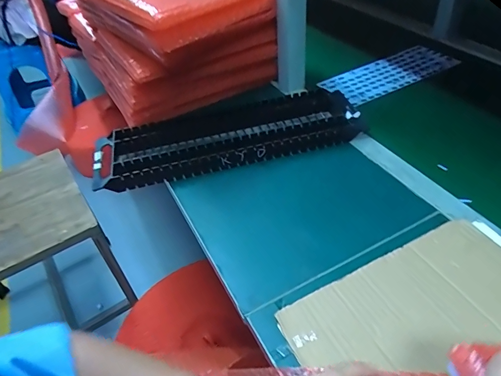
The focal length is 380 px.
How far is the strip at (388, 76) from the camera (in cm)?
82.5
